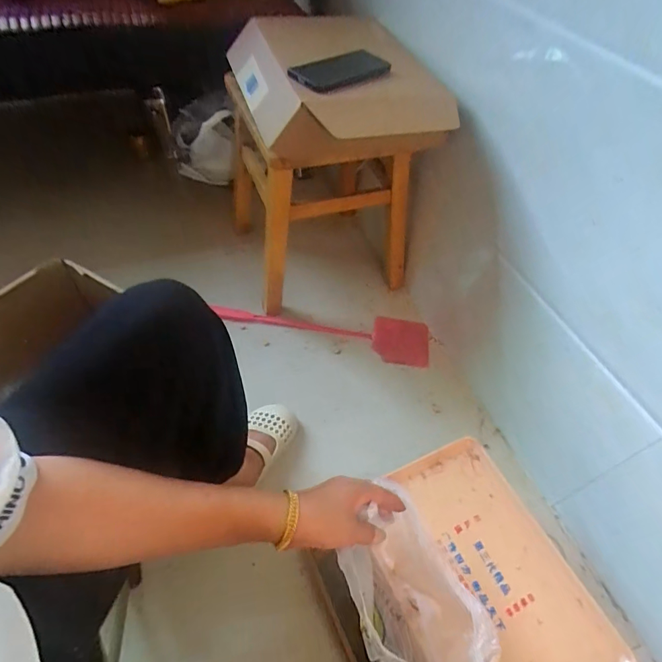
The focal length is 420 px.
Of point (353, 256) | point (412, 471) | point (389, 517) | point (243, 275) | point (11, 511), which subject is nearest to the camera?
point (11, 511)

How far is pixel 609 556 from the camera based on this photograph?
26.26 inches

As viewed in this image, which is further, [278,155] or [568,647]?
[278,155]

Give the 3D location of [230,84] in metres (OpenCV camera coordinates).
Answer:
(-0.212, -0.520, 0.888)

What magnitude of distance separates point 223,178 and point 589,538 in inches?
45.30

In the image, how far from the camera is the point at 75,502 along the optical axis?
1.042 ft

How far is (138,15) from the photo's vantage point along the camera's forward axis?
861mm

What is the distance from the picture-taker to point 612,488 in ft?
2.057

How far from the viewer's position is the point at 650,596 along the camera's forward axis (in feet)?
2.026

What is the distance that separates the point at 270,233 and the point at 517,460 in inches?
25.67

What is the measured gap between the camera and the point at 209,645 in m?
0.594

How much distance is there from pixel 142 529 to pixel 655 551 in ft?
2.251

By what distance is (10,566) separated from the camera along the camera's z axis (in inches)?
11.85

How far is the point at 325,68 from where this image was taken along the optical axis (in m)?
0.710

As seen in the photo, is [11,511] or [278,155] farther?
[278,155]

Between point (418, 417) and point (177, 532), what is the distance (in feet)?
1.866

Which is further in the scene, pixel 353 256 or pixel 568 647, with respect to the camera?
pixel 353 256

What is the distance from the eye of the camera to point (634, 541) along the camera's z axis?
2.043 ft

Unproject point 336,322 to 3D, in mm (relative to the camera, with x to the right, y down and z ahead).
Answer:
(12, -19, 972)

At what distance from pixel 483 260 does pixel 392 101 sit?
1.472 ft

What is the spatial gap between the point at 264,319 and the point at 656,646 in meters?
0.860

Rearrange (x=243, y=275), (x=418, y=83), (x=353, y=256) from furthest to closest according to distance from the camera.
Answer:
(x=353, y=256), (x=243, y=275), (x=418, y=83)

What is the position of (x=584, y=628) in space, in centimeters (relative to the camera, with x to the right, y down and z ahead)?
(31.8, 37.2, 52.8)
